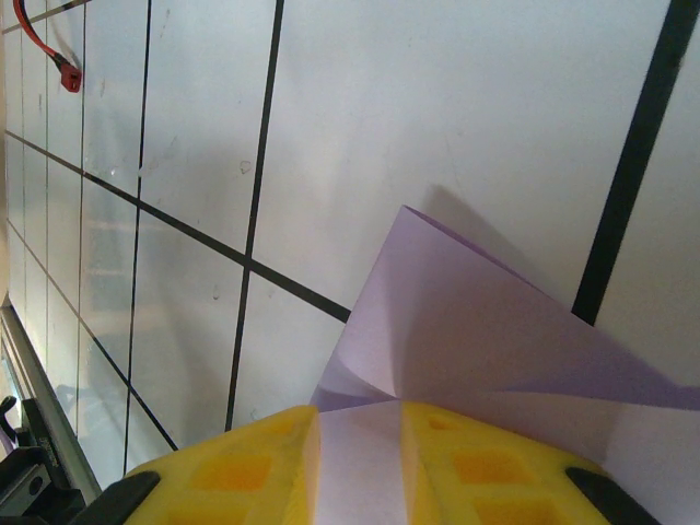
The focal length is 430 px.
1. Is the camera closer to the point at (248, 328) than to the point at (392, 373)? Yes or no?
No
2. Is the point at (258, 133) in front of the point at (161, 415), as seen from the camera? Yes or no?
Yes
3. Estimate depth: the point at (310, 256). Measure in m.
Approx. 0.120m
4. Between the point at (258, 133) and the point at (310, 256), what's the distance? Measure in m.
Approx. 0.045m
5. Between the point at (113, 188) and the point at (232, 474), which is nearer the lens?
The point at (232, 474)
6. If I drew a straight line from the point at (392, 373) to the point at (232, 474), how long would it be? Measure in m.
Approx. 0.039m
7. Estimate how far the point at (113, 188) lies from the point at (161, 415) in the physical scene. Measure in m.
Approx. 0.123m
